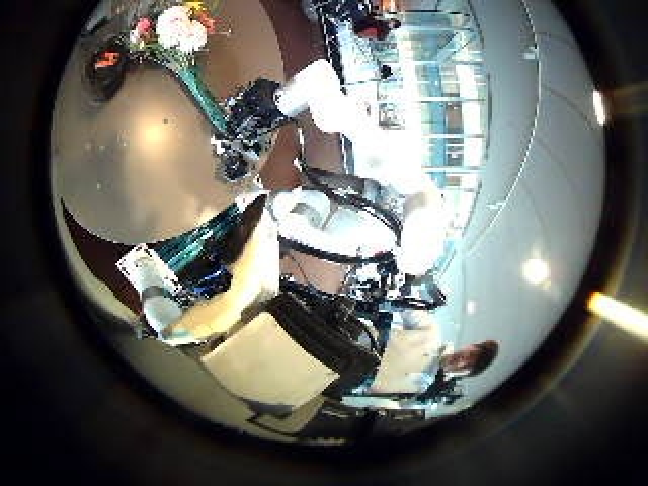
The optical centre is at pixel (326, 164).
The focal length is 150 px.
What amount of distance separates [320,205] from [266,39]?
65.6 centimetres

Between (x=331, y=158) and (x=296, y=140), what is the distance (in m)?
1.10

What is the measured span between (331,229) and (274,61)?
0.65m

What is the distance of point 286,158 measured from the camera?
1.81 metres

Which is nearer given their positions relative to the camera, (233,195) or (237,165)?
(237,165)

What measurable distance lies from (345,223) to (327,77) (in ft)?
1.14

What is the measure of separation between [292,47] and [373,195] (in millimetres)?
2215

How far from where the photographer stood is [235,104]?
0.945 feet

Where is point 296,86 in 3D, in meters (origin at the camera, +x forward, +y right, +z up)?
(0.271, -0.057, 0.151)

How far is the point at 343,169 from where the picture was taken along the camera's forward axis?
11.648ft

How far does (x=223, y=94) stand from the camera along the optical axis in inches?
14.37

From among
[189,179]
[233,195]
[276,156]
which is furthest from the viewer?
[276,156]

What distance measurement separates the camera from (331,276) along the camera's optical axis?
2.95 metres

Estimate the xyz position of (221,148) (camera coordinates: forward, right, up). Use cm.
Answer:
(33.7, -26.3, 4.0)

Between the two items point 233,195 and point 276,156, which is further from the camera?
point 276,156

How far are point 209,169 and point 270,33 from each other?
0.58m

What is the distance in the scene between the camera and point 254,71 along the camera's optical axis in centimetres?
45.3

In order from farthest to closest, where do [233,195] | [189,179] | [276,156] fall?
1. [276,156]
2. [233,195]
3. [189,179]

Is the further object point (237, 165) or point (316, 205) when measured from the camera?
point (316, 205)

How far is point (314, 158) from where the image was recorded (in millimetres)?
2410

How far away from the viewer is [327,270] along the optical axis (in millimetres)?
2754

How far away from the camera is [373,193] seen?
4.751 feet

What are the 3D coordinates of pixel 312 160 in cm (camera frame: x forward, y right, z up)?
(235.8, -21.1, 5.9)
